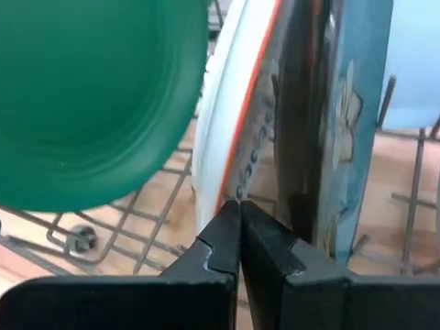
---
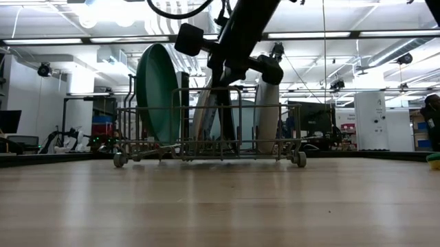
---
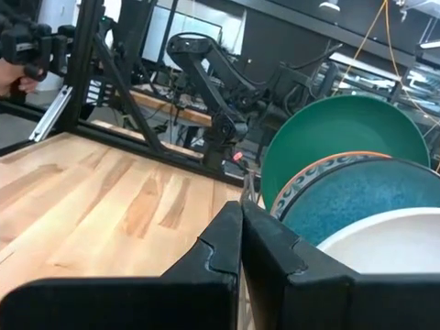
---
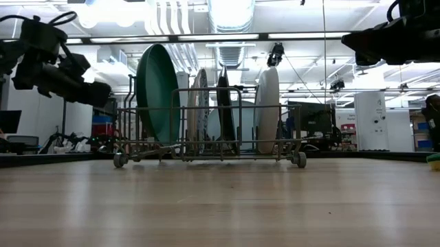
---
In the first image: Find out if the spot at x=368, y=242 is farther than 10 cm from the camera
Yes
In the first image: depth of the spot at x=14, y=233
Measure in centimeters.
About 31.1 cm
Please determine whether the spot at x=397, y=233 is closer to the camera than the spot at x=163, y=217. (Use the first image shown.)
Yes
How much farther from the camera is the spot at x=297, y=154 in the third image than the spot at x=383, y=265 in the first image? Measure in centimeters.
22.4 cm
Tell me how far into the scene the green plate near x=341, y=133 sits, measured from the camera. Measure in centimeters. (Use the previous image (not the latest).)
About 43.6 cm
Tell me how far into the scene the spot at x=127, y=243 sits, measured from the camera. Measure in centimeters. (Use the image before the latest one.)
About 39.3 cm
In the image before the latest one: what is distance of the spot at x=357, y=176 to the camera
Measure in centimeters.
About 27.0 cm
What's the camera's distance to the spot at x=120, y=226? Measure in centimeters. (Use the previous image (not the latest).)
About 42.0 cm
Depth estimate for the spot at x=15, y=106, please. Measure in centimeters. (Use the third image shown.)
About 69.9 cm
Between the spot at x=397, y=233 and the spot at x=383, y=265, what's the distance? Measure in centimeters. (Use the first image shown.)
About 2.7 cm
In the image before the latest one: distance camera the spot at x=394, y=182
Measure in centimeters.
About 27.5 cm
